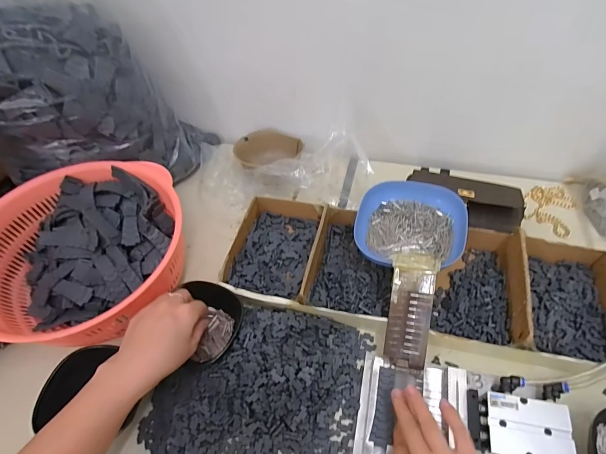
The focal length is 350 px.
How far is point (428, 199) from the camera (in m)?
0.466
